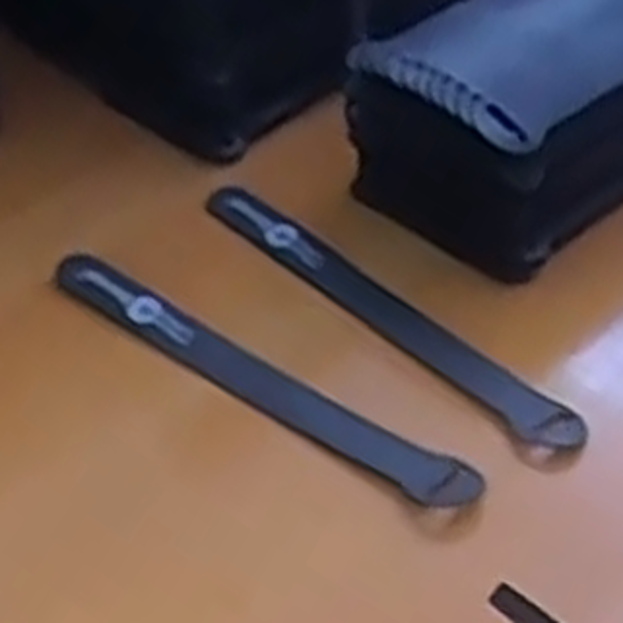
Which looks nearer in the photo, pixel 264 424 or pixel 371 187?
pixel 264 424

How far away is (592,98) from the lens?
56.3 centimetres

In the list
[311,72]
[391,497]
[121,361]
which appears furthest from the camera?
[311,72]

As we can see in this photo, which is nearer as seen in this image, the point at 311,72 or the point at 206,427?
the point at 206,427

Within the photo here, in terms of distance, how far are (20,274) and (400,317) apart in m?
0.162

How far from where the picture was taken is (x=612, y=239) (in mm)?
631

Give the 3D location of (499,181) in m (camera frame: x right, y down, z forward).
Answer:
(0.071, -0.049, 0.550)

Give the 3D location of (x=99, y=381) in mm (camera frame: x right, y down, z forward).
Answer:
(-81, 27, 566)

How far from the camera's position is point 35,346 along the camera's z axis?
58.4cm

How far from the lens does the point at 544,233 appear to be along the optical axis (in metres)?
0.577

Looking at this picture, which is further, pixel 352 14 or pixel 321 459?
pixel 352 14

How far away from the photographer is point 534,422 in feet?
1.731

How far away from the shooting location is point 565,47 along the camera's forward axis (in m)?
0.586

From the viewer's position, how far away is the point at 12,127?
67.5 cm

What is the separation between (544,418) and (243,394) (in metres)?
0.111

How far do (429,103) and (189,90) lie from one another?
13.9cm

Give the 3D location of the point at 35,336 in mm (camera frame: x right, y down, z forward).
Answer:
(-109, 10, 587)

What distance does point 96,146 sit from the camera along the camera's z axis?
2.191 feet

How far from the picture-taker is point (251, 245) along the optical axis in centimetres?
61.3

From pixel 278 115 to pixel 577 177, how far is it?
138 millimetres

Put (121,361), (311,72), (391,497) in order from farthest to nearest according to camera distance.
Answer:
(311,72)
(121,361)
(391,497)

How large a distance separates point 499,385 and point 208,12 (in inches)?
8.39

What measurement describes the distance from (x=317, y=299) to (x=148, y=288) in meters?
0.070
